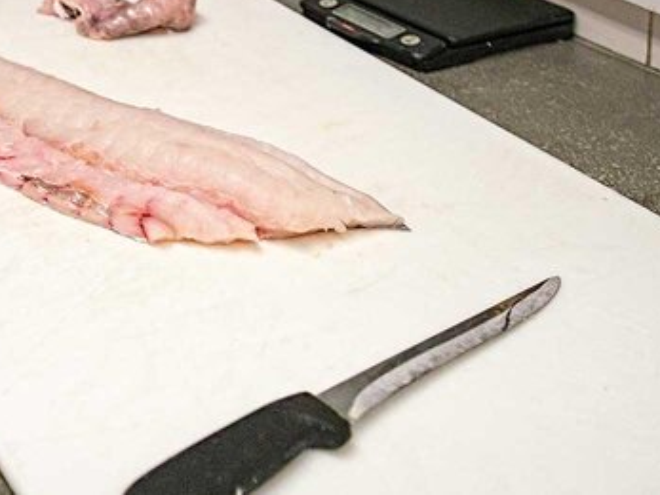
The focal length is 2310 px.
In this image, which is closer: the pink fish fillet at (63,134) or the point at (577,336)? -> point at (577,336)
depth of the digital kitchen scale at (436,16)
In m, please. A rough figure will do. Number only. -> 2.0
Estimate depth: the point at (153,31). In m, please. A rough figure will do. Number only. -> 2.1
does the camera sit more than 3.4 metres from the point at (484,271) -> Nope.
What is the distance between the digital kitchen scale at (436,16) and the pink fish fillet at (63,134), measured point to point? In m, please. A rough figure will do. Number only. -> 0.4
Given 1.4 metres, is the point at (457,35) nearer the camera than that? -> Nope.
